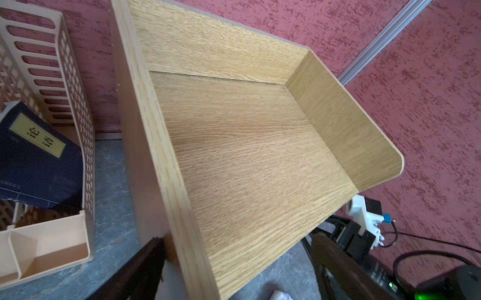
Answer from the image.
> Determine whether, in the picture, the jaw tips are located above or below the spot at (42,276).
Above
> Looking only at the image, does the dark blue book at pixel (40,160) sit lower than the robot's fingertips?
No
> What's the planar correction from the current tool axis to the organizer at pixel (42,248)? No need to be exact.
Left 0.36 meters; down 0.20 meters
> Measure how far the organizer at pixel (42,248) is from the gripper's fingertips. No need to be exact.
0.44 meters
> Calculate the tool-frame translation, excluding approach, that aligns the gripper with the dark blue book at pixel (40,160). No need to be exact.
Left 0.35 meters; down 0.06 meters
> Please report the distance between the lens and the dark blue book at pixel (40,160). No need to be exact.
0.30 meters
